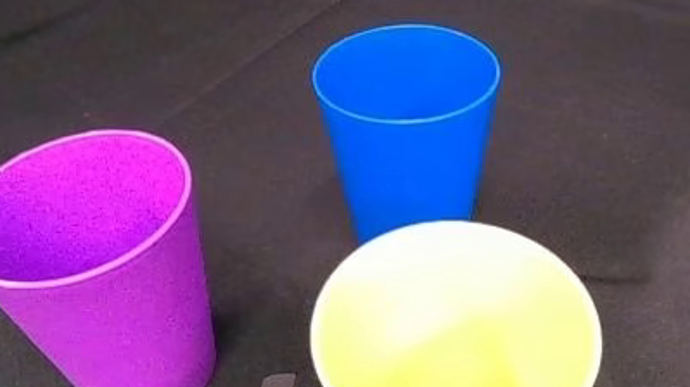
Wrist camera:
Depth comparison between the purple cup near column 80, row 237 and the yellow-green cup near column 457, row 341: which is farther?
purple cup
